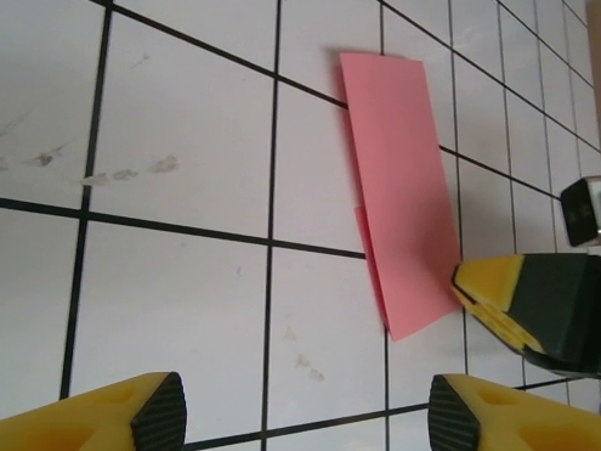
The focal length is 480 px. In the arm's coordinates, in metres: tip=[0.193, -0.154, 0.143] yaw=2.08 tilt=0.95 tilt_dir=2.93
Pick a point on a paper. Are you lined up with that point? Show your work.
Paper: pixel (406, 193)
Going straight down, the gripper lands at: (74, 353)
Error right in the image ≈ 0.220 m
Error up in the image ≈ 0.103 m
Image right, in the arm's axes = (cos(yaw), sin(yaw)) = (cos(2.08), sin(2.08)) = (-0.487, 0.873)
Image up, in the arm's axes = (-sin(yaw), cos(yaw)) = (-0.873, -0.487)
Move = error right × image right + error up × image up = 0.220 × (-0.487, 0.873) + 0.103 × (-0.873, -0.487) = (-0.197, 0.142) m
New position = tip + move = (0.193, -0.154) + (-0.197, 0.142) = (-0.004, -0.012) m
Distance to move = √((-0.197)² + 0.142²) = 0.243 m
Lined up (within 0.02 m)? 0.243 ≥ 0.02, so no
